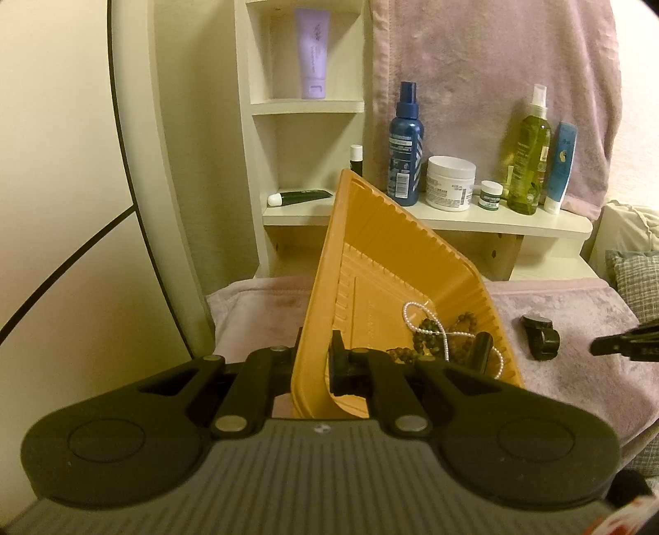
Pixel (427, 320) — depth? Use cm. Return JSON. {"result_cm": 30.7}
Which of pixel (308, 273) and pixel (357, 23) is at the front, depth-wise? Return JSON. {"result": "pixel (357, 23)"}
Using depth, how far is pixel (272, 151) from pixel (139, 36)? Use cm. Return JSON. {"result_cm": 26.4}
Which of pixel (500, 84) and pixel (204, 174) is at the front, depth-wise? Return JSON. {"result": "pixel (500, 84)"}
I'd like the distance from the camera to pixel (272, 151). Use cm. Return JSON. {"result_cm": 38.1}
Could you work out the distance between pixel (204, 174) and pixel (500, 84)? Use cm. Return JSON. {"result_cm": 44.8}
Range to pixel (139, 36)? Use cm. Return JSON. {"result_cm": 27.4}
